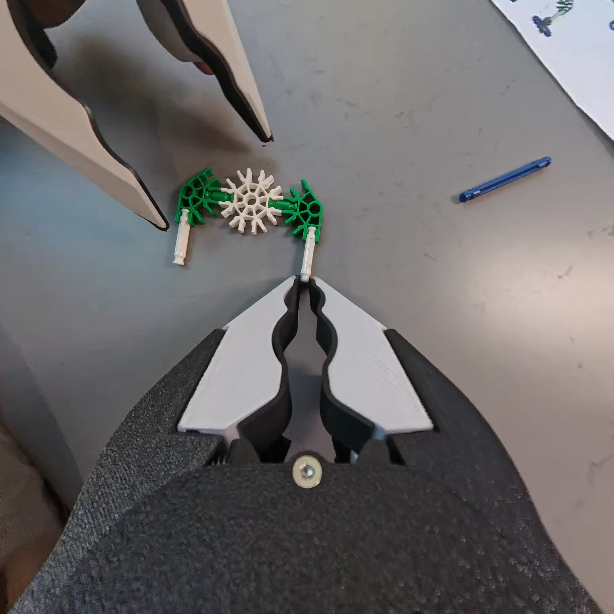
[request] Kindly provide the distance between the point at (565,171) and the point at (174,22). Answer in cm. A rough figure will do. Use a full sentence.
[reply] The actual distance between the point at (565,171) and the point at (174,22) is close to 22cm.
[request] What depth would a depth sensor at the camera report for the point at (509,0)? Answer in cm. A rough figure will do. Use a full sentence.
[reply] The distance between the camera and the point at (509,0) comes out to 16cm.
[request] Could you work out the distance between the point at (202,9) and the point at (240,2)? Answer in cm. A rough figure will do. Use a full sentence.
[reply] Going straight from the point at (202,9) to the point at (240,2) covers 9cm.
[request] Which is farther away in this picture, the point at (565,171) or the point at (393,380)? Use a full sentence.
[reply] Out of the point at (565,171) and the point at (393,380), the one further from the camera is the point at (565,171).
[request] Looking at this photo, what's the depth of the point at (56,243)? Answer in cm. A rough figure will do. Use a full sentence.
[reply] The point at (56,243) lies at roughly 16cm from the camera.
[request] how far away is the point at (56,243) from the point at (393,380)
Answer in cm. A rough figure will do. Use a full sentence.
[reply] distance from the point at (393,380) to the point at (56,243) is roughly 20cm
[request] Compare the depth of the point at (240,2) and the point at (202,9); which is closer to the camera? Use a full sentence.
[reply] Comparing the point at (240,2) with the point at (202,9), the nearer to the camera is the point at (202,9).
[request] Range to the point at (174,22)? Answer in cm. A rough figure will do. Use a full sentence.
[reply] The distance between the camera and the point at (174,22) comes out to 11cm.
